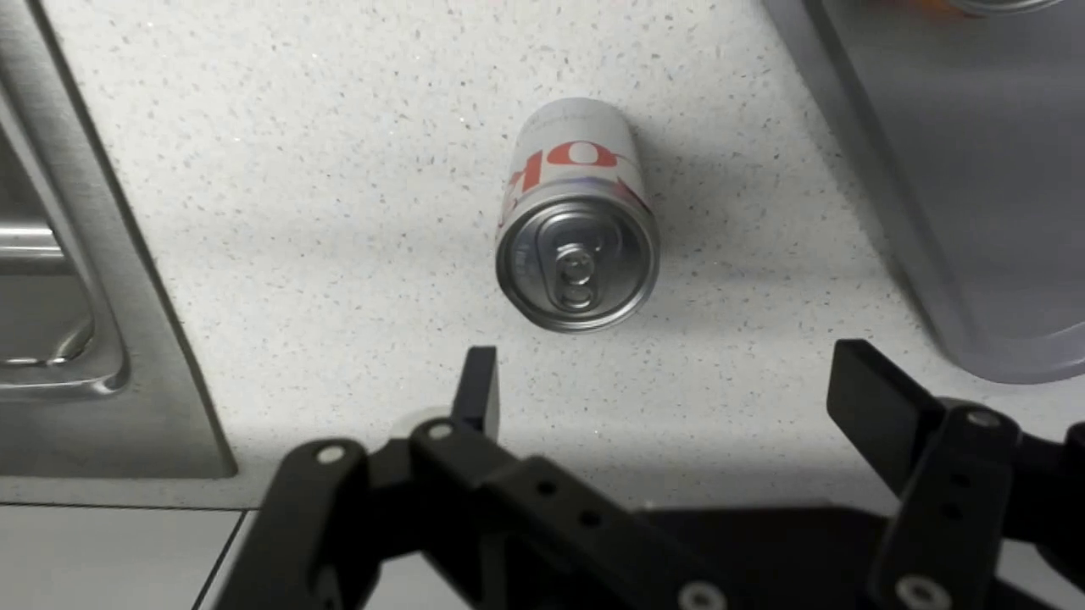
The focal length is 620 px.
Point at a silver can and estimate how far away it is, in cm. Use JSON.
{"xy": [578, 231], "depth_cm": 19.9}
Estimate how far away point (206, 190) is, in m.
0.31
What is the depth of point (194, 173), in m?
0.30
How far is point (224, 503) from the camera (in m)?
0.45
